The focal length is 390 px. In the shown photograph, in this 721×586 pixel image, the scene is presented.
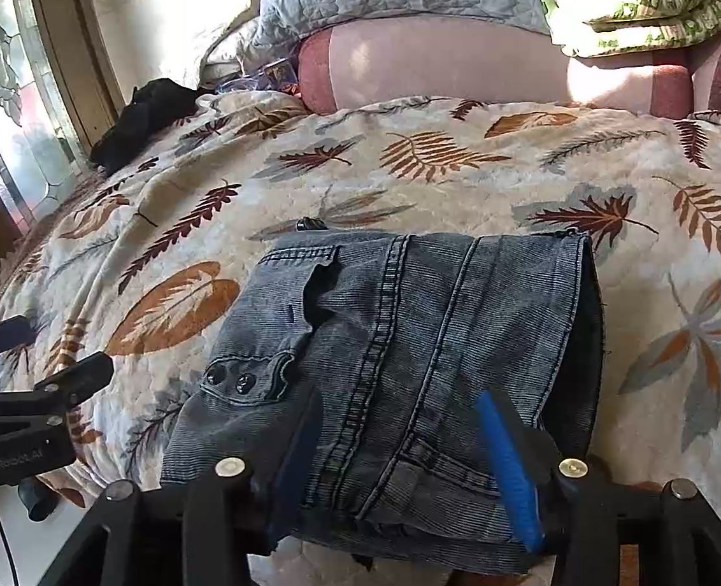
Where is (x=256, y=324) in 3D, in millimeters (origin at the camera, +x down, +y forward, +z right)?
(20, 249, -68)

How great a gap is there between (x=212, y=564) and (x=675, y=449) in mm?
243

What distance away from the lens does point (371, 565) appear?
0.593ft

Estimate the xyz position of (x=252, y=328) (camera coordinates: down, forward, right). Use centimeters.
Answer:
(2.3, 24.8, -7.1)

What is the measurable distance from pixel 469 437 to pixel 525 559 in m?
0.072

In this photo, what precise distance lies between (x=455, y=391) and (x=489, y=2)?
659 mm

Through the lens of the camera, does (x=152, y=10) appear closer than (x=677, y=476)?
No

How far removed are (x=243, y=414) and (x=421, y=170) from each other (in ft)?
1.173

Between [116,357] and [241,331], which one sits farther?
[116,357]

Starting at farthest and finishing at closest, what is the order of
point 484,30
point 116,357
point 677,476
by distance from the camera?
point 484,30 > point 116,357 > point 677,476

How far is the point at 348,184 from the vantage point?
0.458 m

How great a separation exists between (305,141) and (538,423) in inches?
22.06

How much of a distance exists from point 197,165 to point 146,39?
0.967 metres

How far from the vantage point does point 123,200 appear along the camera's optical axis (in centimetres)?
57.4

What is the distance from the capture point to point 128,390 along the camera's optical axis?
0.290 meters

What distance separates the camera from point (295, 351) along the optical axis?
0.714 feet

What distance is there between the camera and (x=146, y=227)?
46.9cm

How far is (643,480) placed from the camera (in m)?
0.159

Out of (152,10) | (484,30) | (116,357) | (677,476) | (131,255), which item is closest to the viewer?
(677,476)

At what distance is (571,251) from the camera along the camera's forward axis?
0.201 m

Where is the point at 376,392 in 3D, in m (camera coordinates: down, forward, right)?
(0.052, 0.200, 0.008)

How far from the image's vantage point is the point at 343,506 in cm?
15.4

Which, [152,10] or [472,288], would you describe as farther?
[152,10]
